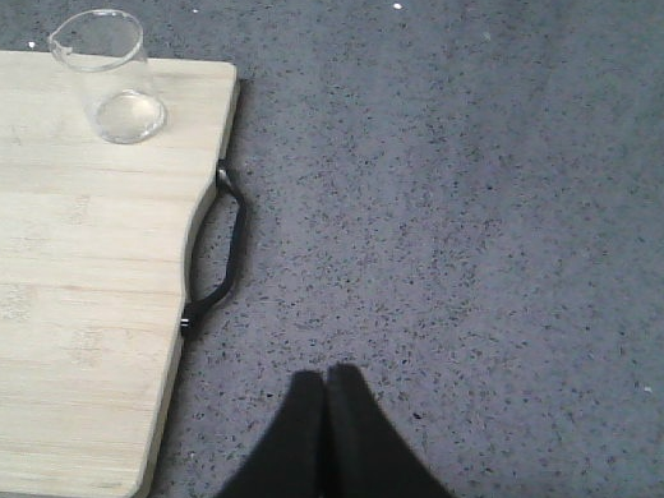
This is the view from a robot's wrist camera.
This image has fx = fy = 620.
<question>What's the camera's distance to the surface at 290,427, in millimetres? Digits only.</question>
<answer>92</answer>
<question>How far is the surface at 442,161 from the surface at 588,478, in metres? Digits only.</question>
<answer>0.197</answer>
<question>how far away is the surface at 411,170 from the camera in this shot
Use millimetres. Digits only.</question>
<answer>389</answer>
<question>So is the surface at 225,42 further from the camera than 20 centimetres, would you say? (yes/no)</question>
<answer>Yes</answer>
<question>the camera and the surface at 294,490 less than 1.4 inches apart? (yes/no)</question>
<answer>No</answer>
